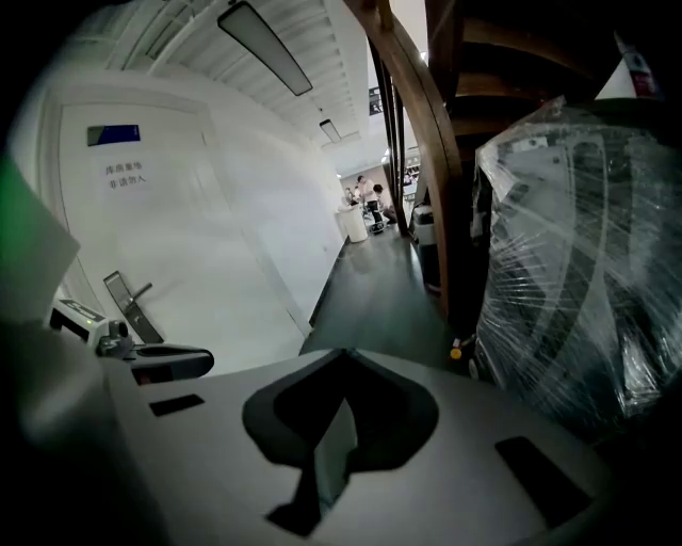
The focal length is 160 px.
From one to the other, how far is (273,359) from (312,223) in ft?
5.757

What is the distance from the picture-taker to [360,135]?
355.0 centimetres

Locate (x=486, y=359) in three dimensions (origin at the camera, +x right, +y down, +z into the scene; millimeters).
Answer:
(569, 356, 480)

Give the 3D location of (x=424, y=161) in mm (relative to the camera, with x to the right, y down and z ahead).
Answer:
(399, -559, 676)

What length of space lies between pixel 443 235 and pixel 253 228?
4.081 feet

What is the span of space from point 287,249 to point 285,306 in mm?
543

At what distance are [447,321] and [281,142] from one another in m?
2.716

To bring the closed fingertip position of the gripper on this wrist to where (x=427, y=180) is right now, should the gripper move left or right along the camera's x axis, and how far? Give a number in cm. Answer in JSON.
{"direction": "right", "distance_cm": 44.6}

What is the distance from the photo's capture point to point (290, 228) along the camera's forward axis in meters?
1.583

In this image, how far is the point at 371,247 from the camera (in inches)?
114.22

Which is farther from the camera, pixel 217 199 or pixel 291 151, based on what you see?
pixel 291 151

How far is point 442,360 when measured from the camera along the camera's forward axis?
0.797 m

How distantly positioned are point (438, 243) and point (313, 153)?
339.3 cm

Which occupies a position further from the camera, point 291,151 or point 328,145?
point 328,145

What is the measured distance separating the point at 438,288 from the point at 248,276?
1.458 metres

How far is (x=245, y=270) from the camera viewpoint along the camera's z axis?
3.096 feet

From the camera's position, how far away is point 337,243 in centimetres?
304.3

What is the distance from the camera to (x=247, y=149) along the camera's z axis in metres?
1.103

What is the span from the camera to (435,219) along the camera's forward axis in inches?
32.61

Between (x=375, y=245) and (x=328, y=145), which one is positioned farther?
(x=328, y=145)

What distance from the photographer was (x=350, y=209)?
10.496ft

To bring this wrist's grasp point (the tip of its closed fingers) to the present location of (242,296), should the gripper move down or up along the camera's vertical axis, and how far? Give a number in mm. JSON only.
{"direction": "down", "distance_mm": 99}

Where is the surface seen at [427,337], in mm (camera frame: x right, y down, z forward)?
(554, 443, 980)

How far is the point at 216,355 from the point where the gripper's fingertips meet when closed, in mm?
885

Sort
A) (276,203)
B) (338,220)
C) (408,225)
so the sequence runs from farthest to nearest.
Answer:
(338,220)
(408,225)
(276,203)

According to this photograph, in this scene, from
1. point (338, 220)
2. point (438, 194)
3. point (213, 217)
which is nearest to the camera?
point (438, 194)

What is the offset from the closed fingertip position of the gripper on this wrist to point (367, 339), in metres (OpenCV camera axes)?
(0.169, 0.460, 1.058)
